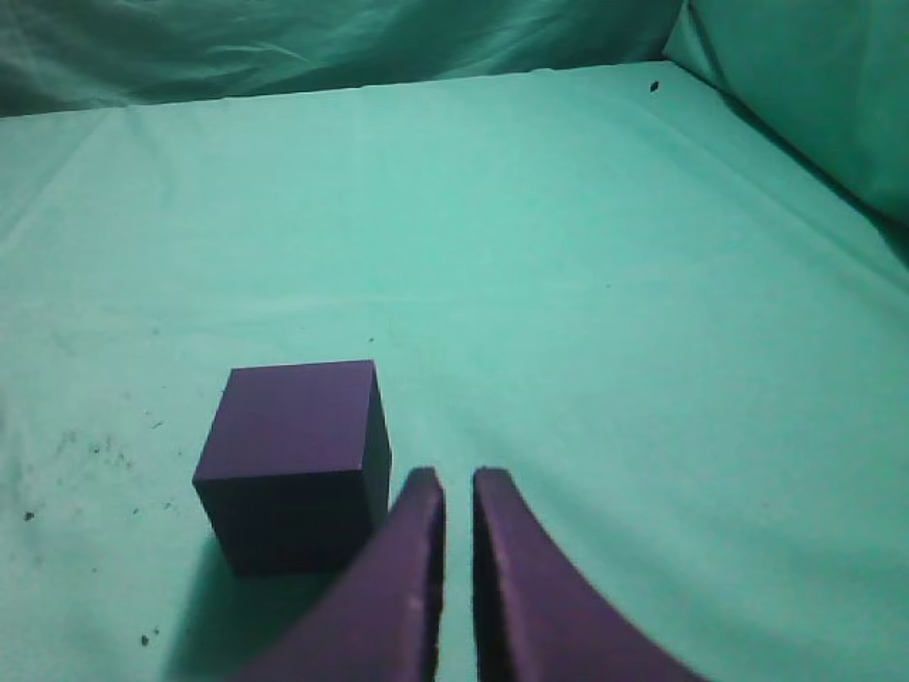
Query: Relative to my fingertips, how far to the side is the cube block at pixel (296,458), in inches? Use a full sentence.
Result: The lateral offset of the cube block at pixel (296,458) from the gripper fingertips is 2.0 inches left.
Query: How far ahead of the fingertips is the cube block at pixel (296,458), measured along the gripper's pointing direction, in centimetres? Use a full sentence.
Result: Looking down the gripper's axis, the fingertips are behind the cube block at pixel (296,458) by 9.3 centimetres.
